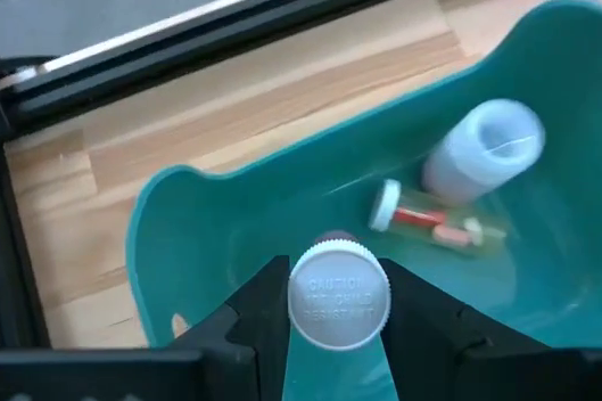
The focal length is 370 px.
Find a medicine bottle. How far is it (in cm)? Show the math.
Pixel: (339, 297)
Edge pixels: (339, 238), (339, 351)
Span in the image = 351 - 238 = 113 px
Real span ~ 2.7 cm
Distance = focal length * real span / span in the image = 370 * 2.7 / 113 = 8.8 cm
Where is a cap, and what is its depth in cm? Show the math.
Pixel: (295, 297)
Edge pixels: (339, 239), (339, 350)
Span in the image = 350 - 239 = 111 px
Real span ~ 2.6 cm
Distance = focal length * real span / span in the image = 370 * 2.6 / 111 = 8.7 cm
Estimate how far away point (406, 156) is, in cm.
20.4
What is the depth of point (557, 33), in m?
0.15
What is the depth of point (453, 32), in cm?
25.0
